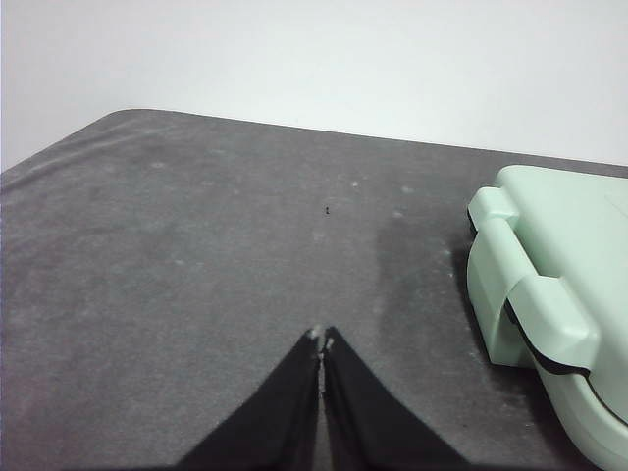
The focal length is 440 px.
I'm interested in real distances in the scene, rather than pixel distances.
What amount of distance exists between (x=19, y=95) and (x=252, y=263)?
1.937 ft

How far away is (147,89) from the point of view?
69.6cm

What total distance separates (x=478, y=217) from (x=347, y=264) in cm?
11.4

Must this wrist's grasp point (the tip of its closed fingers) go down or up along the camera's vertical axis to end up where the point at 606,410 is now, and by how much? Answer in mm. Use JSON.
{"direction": "down", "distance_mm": 50}

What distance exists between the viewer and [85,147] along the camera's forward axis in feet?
1.845

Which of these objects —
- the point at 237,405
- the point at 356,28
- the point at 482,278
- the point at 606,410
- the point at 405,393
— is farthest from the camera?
the point at 356,28

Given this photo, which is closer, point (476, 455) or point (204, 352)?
point (476, 455)

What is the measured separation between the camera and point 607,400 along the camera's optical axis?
20.2 centimetres

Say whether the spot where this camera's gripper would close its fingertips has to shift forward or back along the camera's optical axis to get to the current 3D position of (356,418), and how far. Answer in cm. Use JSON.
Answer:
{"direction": "back", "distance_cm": 4.6}

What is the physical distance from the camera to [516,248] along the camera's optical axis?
0.945ft

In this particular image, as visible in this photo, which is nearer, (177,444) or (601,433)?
(601,433)

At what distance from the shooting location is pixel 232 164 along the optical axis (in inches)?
21.98

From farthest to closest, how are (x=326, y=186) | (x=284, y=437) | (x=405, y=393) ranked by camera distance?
(x=326, y=186) > (x=405, y=393) > (x=284, y=437)

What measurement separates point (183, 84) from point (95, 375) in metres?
0.538

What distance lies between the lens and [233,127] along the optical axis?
0.693m

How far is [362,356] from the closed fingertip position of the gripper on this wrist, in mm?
179

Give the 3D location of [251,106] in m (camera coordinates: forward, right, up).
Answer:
(0.700, -0.110, 0.203)

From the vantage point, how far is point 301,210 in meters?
0.468

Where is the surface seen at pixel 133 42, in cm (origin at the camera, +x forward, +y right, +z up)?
(66.2, -27.7, 28.6)

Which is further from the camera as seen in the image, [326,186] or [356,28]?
[356,28]

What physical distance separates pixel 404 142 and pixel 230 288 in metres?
0.450

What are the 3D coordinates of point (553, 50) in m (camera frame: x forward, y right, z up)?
(0.640, 0.332, 0.265)

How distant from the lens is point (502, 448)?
244 mm

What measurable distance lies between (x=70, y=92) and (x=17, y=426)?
62.2cm

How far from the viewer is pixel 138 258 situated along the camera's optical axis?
365mm

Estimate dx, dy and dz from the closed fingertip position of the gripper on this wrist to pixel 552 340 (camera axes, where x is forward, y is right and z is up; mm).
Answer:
(96, 112, -22)

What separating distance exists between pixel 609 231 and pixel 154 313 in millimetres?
308
